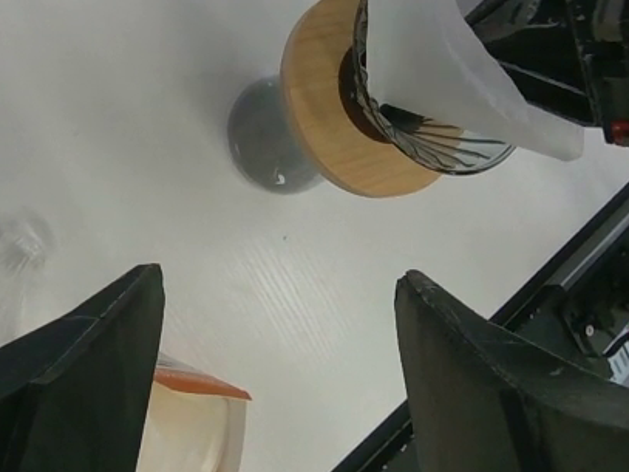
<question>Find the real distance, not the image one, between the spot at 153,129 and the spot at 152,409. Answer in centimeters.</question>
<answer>Around 20.2 cm.</answer>
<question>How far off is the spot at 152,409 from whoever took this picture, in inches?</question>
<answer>Around 11.5 in.</answer>
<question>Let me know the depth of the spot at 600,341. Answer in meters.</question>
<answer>Around 0.613 m.</answer>
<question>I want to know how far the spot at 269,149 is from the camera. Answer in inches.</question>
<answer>Around 17.9 in.</answer>
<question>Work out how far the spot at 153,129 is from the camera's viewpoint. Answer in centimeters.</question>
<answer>Around 41.2 cm.</answer>
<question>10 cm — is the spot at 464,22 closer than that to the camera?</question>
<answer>No.</answer>
